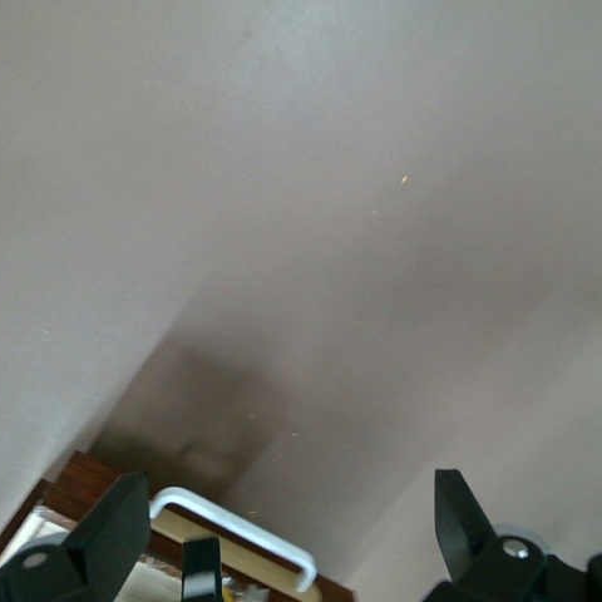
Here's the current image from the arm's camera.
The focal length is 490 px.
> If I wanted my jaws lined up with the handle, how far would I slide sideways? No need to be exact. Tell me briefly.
About 4 inches to the left, I think.
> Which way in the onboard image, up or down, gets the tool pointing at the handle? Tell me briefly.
Move the hand down.
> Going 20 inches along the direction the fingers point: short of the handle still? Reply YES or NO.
NO
